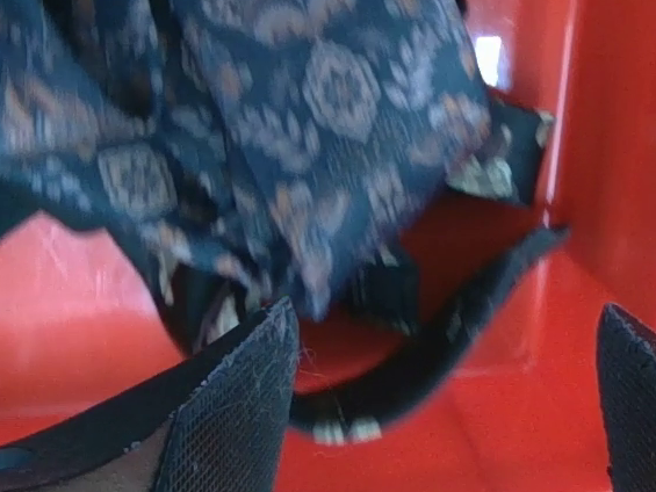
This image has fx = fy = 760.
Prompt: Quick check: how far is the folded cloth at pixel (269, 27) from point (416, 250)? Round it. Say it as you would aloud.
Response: Twelve centimetres

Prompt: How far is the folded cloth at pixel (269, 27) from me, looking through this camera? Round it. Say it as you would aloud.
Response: Seventeen centimetres

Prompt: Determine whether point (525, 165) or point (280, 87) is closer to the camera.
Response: Point (280, 87)

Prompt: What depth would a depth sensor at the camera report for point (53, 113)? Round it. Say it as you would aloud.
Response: Sixteen centimetres

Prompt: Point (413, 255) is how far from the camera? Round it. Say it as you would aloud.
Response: Twenty-seven centimetres

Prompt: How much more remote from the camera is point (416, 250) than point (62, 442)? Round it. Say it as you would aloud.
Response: Eighteen centimetres

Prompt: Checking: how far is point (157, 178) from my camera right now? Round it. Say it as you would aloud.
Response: Nineteen centimetres

